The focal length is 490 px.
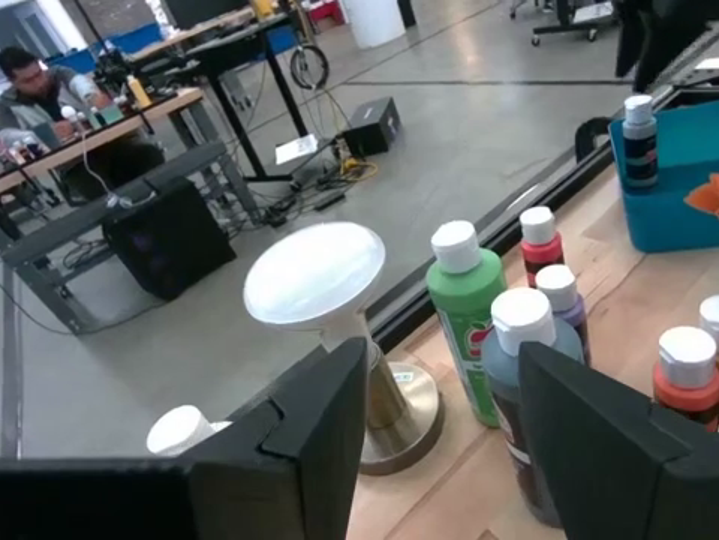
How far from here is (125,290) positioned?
2933 millimetres

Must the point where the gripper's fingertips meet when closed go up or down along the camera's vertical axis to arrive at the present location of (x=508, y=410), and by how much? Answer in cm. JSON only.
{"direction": "down", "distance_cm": 5.0}

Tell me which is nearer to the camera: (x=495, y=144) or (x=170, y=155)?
(x=495, y=144)

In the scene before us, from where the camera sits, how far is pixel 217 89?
3016mm

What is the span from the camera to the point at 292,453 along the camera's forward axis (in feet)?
0.196

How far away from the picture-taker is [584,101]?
285.5 centimetres

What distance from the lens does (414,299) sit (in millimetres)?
492

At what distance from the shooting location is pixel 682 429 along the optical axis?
0.062 m

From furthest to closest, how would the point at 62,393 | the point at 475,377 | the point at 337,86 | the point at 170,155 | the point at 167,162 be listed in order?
the point at 337,86, the point at 170,155, the point at 167,162, the point at 62,393, the point at 475,377

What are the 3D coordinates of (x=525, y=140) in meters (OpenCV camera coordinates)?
(0.952, -0.743, 2.716)

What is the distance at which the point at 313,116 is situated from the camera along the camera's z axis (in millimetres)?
4191

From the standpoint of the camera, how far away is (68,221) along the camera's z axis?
2.460 m

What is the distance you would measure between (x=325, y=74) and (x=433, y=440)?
126.92 inches

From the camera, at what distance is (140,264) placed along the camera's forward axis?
249.1cm

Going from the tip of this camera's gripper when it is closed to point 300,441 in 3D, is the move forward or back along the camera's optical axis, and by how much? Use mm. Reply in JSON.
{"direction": "back", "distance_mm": 45}

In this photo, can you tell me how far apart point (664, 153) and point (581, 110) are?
8.496 ft

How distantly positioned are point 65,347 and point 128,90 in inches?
54.15

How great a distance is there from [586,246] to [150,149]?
2833 mm

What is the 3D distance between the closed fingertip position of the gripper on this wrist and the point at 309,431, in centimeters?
5.0

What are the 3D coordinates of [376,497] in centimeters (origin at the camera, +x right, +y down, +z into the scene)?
(1.3, 16.5, 35.0)

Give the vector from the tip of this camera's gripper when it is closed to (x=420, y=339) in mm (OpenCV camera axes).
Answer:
(40, 47, 358)

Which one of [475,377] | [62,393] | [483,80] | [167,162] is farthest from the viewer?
[483,80]

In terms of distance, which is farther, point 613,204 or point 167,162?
point 167,162

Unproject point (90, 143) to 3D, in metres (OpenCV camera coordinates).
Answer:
(-1.314, -0.621, 2.490)

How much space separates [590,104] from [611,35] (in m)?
1.346

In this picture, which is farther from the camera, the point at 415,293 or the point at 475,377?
the point at 415,293

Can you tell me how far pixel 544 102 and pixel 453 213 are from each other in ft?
4.236
